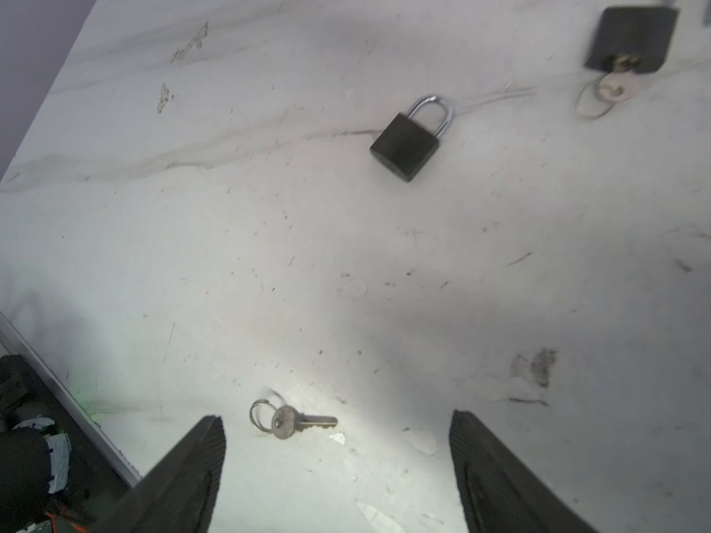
Prompt: Which way, right or left, should the view swing so the shot moves off the padlock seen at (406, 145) and onto the key seen at (287, 420)?
Options: left | right
Response: left

Prompt: If the picture were mirrored vertically, on which side of the key seen at (287, 420) would the padlock show up, left or right?
Options: left | right
Response: right

